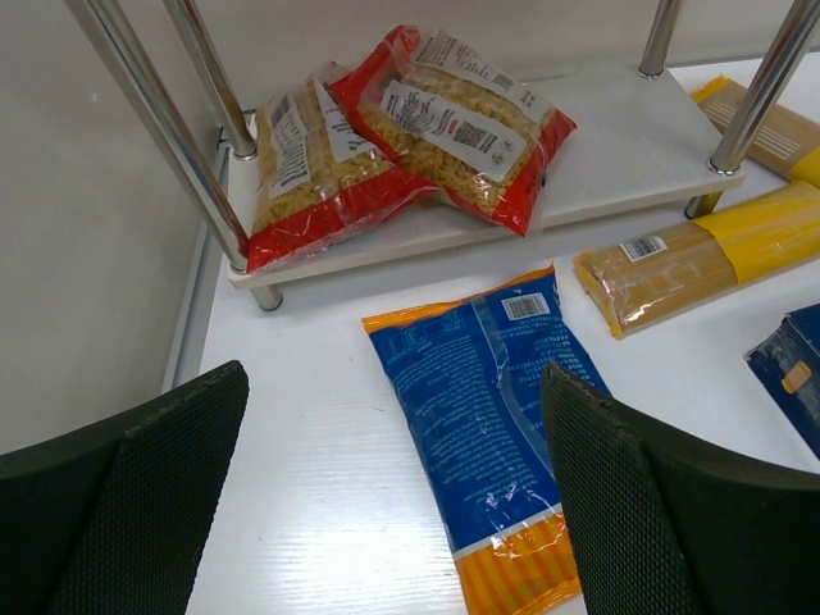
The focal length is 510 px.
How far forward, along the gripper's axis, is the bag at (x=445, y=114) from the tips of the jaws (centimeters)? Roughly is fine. 32 cm or so.
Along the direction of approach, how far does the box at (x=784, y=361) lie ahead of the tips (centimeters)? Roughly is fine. Estimated 14 cm.
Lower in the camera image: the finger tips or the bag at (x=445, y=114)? In the camera image, the finger tips appear lower than the bag at (x=445, y=114).
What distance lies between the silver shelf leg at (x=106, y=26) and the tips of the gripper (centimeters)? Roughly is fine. About 26 cm straight-line.
